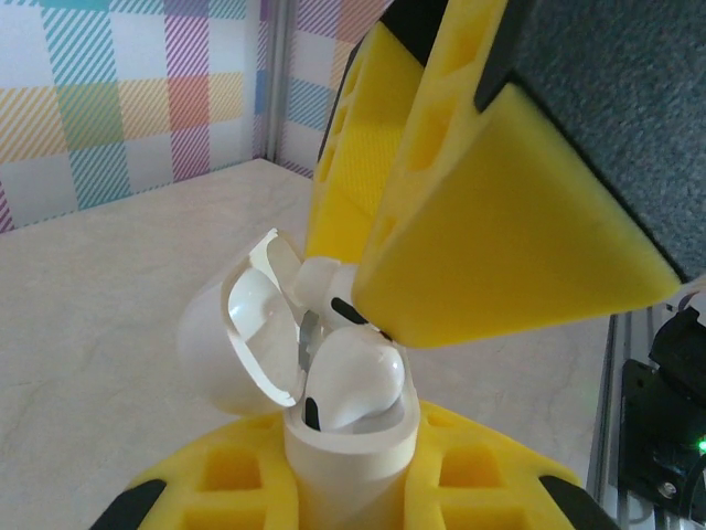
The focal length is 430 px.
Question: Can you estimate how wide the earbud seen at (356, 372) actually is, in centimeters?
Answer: 1.4 centimeters.

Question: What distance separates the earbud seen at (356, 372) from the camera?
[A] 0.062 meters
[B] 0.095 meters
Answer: [A]

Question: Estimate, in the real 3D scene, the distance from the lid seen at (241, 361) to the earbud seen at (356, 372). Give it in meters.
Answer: 0.017 meters.

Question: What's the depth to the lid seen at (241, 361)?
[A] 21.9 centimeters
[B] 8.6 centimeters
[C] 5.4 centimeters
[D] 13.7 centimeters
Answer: [C]

